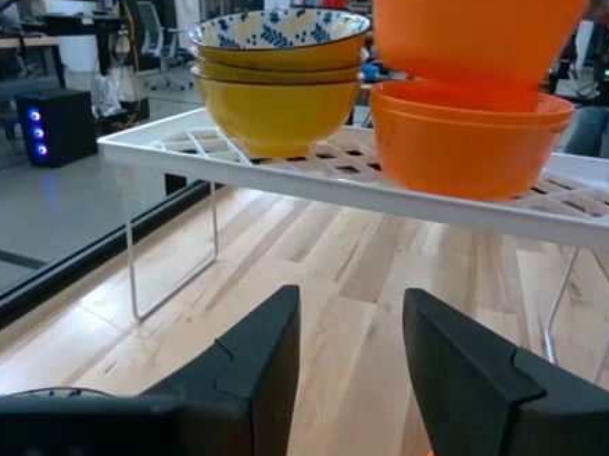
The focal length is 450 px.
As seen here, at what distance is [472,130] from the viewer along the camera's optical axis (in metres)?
0.226

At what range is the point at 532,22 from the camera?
9.04 inches

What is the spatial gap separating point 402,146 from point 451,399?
0.663ft

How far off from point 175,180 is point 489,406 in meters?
0.652

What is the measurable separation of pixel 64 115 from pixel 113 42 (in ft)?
3.230

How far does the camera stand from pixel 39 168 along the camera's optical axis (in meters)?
3.265

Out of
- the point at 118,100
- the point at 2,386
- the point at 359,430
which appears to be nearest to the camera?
the point at 359,430

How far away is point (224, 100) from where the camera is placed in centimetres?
29.0

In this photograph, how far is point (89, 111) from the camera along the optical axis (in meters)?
3.372

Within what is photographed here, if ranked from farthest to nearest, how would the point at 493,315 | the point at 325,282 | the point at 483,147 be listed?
the point at 325,282 → the point at 493,315 → the point at 483,147

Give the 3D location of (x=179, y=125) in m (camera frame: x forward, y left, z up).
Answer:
(0.384, 0.105, 0.087)

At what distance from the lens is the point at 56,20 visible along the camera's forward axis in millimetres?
3248

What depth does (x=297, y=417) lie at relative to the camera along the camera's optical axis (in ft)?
0.970

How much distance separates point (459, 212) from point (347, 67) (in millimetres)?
118

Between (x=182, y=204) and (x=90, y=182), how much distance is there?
2771 millimetres

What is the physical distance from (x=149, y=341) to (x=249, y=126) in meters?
0.190

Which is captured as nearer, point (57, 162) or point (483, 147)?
point (483, 147)

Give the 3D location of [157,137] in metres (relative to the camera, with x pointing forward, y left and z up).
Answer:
(0.352, 0.114, 0.070)

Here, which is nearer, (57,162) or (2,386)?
(2,386)

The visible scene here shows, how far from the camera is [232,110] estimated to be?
293mm

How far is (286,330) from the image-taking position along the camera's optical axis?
0.081 m

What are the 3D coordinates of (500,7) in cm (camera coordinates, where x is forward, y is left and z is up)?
(22.4, -9.9, 11.2)

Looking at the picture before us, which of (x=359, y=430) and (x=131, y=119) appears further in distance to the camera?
(x=131, y=119)
